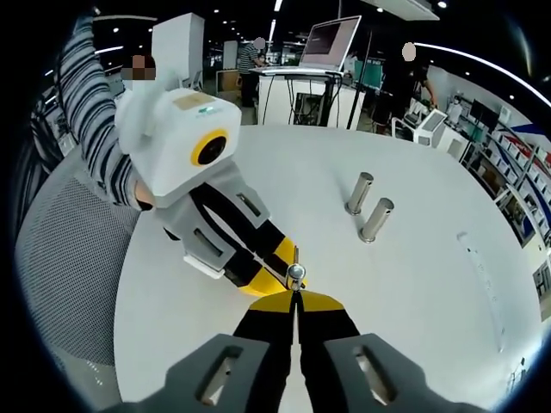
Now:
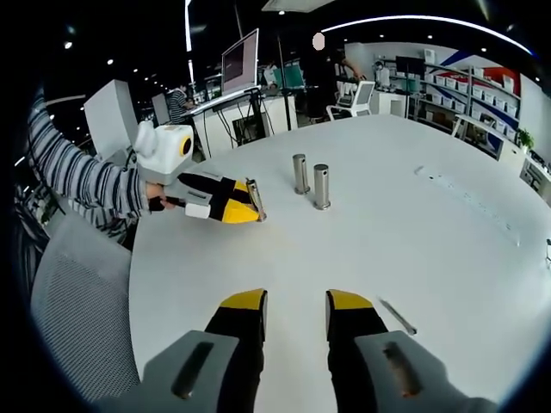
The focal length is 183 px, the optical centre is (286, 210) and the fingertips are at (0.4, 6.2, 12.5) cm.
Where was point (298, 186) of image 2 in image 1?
[350, 203]
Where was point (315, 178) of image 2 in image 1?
[376, 210]
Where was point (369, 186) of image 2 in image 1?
[416, 235]
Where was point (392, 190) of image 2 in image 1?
[433, 249]
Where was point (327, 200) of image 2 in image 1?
[374, 235]
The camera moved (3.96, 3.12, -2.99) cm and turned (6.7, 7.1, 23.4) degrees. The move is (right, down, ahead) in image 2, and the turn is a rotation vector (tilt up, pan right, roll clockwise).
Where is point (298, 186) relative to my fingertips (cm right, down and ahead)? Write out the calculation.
Match in image 1: (350, 203)
Lens distortion: too large to triangulate
Depth by eye ≈ 29.6 cm
Right of the camera = (x − centre x) × depth ÷ focal length = (298 − 286) × 29.6 ÷ 183 = 1.9 cm
Down from the camera = (y − centre y) × depth ÷ focal length = (186 − 210) × 29.6 ÷ 183 = -3.9 cm
From the fingertips = (right, down, depth) − fingertips = (1.9, -3.9, 29.6) − (0.4, 6.2, 12.5) = (1.5, -10.1, 17.1) cm
If I closed now, would that point be between the fingertips? no
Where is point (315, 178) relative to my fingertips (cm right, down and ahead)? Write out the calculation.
Match in image 1: (376, 210)
Lens distortion: too large to triangulate
Depth by eye ≈ 24.1 cm
Right of the camera ≈ 3.9 cm
Down from the camera ≈ -4.4 cm
From the fingertips = (right, down, depth) − fingertips = (3.9, -4.4, 24.1) − (0.4, 6.2, 12.5) = (3.5, -10.6, 11.6) cm
If I closed now, would that point be between the fingertips? no
